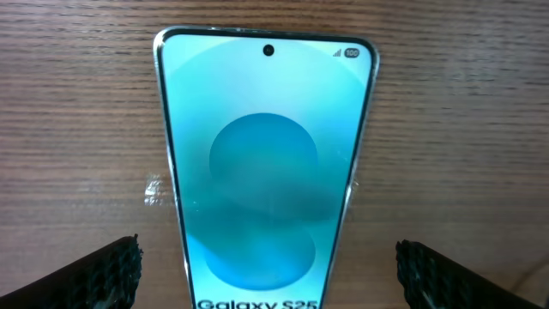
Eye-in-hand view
Check whether the distance from the camera to pixel <36, 176> exceeds 16 centimeters. True or false?
Answer:
false
Is the separation between pixel <73, 216> and the camera under 6.4 centimeters? True or false?
Answer:
false
How far does pixel <125, 106> lie from the point of view of this shot?
Answer:
roughly 10.2 centimeters
Depth comparison between pixel <112, 286> and pixel <499, 201>: which is farther?
Answer:
pixel <499, 201>
Camera distance of pixel <481, 295>?
Answer:
roughly 6.2 centimeters
how far away is pixel <251, 203> from the camera in this shot
Answer:
roughly 11.4 centimeters
